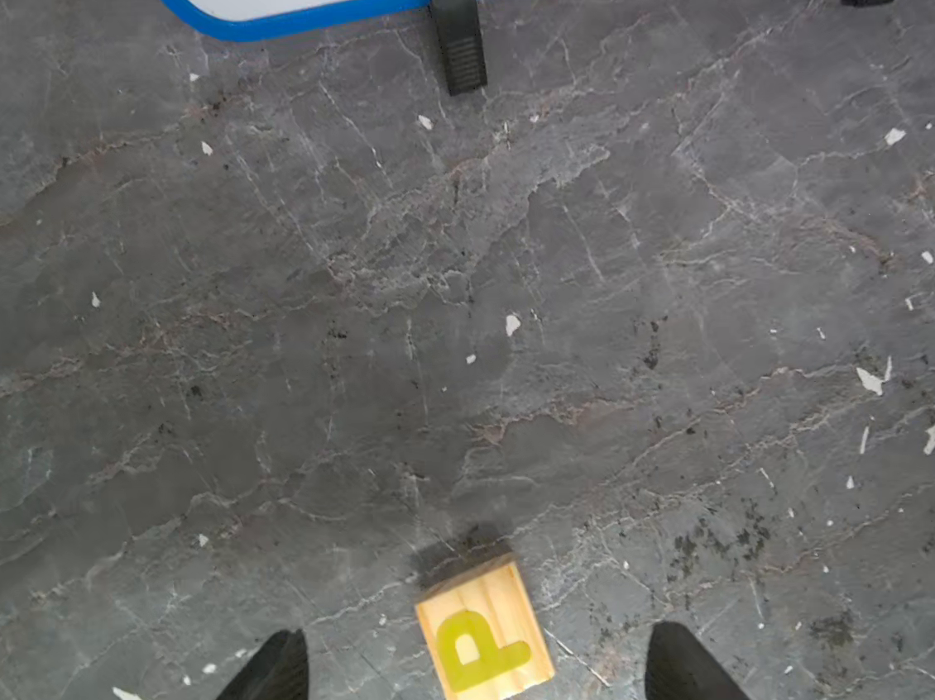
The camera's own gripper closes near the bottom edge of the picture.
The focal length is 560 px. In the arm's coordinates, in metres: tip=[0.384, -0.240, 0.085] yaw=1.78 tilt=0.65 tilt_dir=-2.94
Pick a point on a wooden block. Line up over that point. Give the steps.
Wooden block: pixel (475, 613)
Spot straight below the gripper: (476, 590)
Offset right in the image: about 0.000 m
Offset up in the image: about -0.006 m
Image right, in the arm's axes = (cos(yaw), sin(yaw)) = (cos(1.78), sin(1.78)) = (-0.208, 0.978)
Image up, in the arm's axes = (-sin(yaw), cos(yaw)) = (-0.978, -0.208)
Move = offset right * image right + offset up * image up = 0.000 * (-0.208, 0.978) + (-0.006) * (-0.978, -0.208) = (0.006, 0.001) m
Goal = tip + move = (0.384, -0.240) + (0.006, 0.001) = (0.390, -0.239) m
Length of the move = sqrt(0.006^2 + 0.001^2) = 0.006 m
Lined up already (within 0.02 m)? 0.006 < 0.02, so yes
